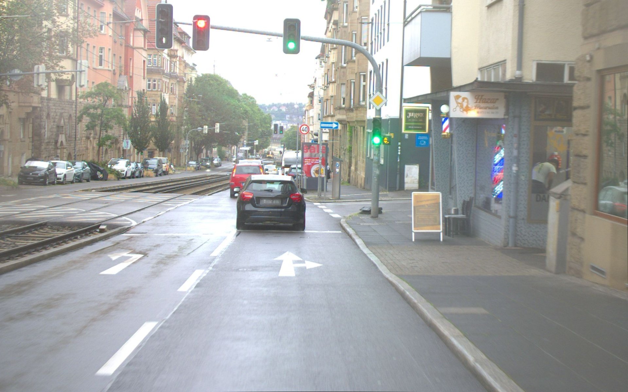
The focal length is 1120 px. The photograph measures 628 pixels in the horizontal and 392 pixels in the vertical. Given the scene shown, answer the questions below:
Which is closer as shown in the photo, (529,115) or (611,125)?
(611,125)

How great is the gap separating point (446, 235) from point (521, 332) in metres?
15.6

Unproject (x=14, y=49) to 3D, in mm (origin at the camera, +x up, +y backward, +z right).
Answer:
(6614, -52434, -13919)

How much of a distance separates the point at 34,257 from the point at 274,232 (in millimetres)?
8572

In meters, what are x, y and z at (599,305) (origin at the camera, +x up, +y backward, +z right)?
(-1.26, -12.47, 3.20)

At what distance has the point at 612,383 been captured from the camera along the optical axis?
26.4 ft

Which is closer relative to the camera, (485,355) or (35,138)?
(485,355)

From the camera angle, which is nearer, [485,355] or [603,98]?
[485,355]

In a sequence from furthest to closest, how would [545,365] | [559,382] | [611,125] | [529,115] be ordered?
[529,115]
[611,125]
[545,365]
[559,382]

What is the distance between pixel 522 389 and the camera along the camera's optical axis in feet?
25.0

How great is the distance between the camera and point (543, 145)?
21701 millimetres

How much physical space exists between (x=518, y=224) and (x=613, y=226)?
712 cm

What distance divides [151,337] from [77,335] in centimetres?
71

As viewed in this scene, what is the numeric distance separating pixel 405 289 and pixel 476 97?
25.3ft

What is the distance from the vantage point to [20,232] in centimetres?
2588

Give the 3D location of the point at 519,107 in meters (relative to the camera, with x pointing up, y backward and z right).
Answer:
(1.62, -21.63, 4.00)

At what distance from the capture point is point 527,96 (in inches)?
847

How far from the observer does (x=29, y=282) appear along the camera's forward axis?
51.1 ft

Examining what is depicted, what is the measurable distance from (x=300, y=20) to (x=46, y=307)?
70.3 ft

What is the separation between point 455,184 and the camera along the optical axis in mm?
29949

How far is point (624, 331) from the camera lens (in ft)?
34.2

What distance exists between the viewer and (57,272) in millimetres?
17030

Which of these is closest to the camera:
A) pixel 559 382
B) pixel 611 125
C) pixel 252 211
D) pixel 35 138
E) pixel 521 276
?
pixel 559 382
